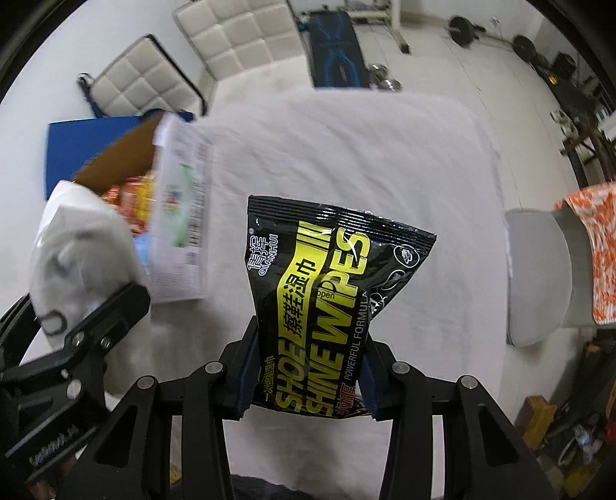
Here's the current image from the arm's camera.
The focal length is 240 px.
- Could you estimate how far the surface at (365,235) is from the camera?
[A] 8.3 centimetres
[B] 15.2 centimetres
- A
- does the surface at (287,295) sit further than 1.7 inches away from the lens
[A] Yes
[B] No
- A
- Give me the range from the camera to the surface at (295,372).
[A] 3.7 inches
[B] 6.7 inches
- A
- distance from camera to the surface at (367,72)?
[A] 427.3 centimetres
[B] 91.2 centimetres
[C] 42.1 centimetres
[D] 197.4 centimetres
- B
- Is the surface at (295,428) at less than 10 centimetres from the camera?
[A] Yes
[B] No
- B
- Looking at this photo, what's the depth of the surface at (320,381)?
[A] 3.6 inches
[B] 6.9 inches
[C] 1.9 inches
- A
